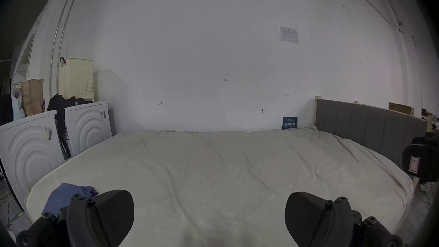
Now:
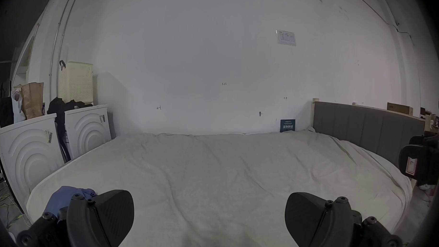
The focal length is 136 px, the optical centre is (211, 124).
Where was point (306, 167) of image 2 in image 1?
[309, 165]
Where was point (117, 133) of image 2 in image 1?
[118, 130]
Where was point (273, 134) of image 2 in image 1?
[276, 132]
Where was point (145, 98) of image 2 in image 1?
[146, 95]
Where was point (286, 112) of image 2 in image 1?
[289, 109]
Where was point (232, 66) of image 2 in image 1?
[234, 62]
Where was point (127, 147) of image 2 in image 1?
[128, 143]
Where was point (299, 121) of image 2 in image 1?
[302, 118]
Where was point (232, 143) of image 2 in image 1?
[234, 140]
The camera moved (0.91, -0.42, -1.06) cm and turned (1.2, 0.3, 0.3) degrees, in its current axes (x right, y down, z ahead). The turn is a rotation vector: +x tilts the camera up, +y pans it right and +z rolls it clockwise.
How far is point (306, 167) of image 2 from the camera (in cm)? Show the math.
Match in image 1: (309, 165)
Lens distortion: too large to triangulate
Depth ≈ 53.1 cm
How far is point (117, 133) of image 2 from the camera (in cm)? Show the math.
Match in image 1: (118, 130)
Lens distortion: too large to triangulate
Depth ≈ 134.4 cm
